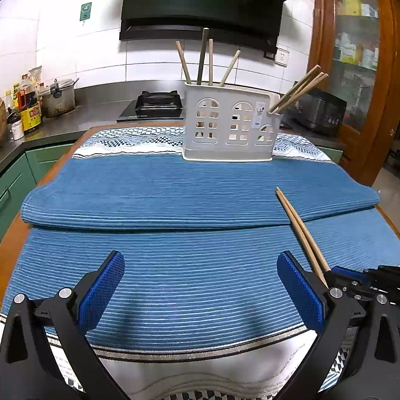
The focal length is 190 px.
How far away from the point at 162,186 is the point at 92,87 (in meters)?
1.018

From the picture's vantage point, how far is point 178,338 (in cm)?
13.1

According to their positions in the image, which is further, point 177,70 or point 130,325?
point 177,70

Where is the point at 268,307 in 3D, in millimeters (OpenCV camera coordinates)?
(68, 107, 159)

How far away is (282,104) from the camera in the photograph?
29.2 centimetres

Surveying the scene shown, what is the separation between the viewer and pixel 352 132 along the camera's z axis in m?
0.725

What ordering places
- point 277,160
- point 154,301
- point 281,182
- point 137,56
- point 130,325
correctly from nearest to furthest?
point 130,325 → point 154,301 → point 281,182 → point 277,160 → point 137,56

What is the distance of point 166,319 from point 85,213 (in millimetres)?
164

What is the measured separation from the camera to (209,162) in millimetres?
353

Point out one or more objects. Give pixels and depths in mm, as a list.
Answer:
- chopsticks (299,229): 230 mm

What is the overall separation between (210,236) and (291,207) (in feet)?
0.441

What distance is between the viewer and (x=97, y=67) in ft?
2.559

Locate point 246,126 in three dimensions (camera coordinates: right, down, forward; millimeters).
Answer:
(84, -133, 320)

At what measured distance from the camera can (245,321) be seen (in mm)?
148

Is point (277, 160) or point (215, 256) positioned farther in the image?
point (277, 160)

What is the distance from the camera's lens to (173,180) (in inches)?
11.71

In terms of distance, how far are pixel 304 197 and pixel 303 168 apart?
0.125 metres

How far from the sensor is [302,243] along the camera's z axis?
21.8 cm
